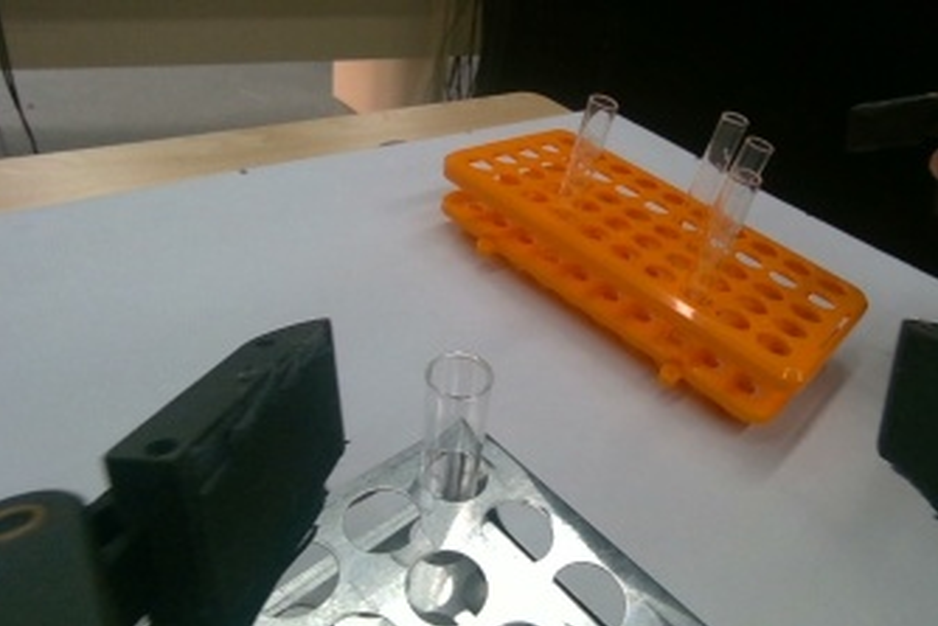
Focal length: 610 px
What's the minimum gripper opening that fits around the test tube at pixel (459, 374)? Answer in cm. -> Close to 1.4 centimeters.
distance from camera to the test tube at pixel (459, 374)? Answer in cm. -> It's 14.1 centimeters away.
